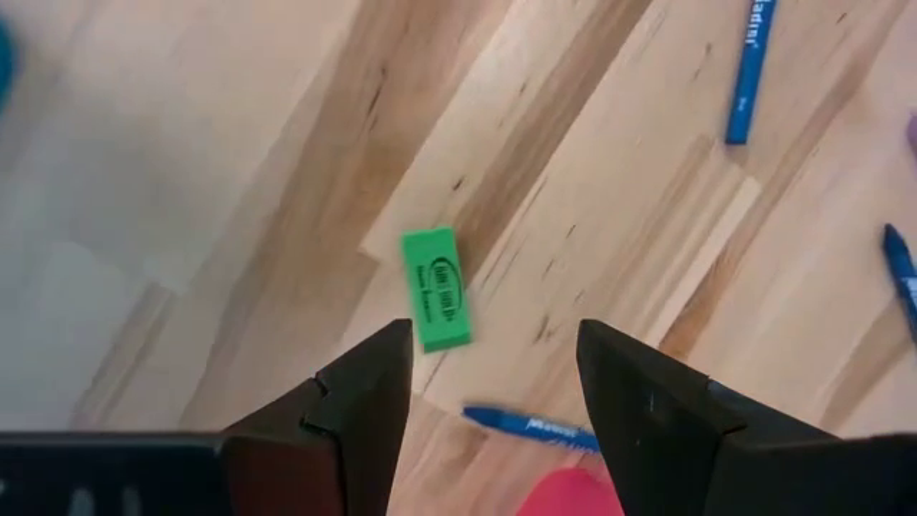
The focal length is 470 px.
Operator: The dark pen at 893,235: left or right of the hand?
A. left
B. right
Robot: B
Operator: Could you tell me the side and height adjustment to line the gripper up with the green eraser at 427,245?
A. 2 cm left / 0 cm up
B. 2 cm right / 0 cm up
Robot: A
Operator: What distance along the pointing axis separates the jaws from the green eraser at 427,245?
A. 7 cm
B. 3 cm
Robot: A
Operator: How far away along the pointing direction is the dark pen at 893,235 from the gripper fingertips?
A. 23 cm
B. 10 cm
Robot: B
